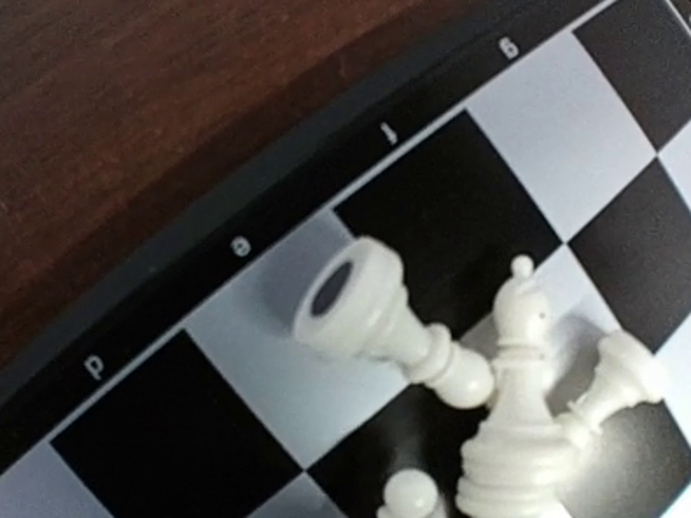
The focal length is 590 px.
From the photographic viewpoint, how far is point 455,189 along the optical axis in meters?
0.103

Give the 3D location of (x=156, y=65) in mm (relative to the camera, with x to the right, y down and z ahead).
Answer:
(-38, -40, 112)

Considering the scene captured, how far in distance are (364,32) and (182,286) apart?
6.6cm

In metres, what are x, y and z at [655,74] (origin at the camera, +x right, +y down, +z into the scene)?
(0.068, -0.041, 0.113)

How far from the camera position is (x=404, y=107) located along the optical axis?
0.336 ft

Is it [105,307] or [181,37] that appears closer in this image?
[105,307]

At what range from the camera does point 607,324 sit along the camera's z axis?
0.350ft

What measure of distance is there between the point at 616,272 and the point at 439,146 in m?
0.043

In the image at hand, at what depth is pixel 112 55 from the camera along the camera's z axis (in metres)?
0.111

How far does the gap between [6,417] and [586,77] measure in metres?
0.127

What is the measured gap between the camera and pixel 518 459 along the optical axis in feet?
0.282

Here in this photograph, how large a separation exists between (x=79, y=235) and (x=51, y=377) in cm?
3.0

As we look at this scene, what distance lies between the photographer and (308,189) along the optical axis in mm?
99

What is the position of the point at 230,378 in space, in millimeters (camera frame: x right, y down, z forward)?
(-19, 20, 95)

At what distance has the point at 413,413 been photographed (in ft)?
0.326

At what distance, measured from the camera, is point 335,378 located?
9.7 centimetres

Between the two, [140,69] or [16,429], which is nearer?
[16,429]

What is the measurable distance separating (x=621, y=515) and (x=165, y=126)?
122 mm

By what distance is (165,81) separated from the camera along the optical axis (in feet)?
0.368

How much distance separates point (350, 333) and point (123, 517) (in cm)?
5.2

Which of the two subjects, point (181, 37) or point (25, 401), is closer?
point (25, 401)
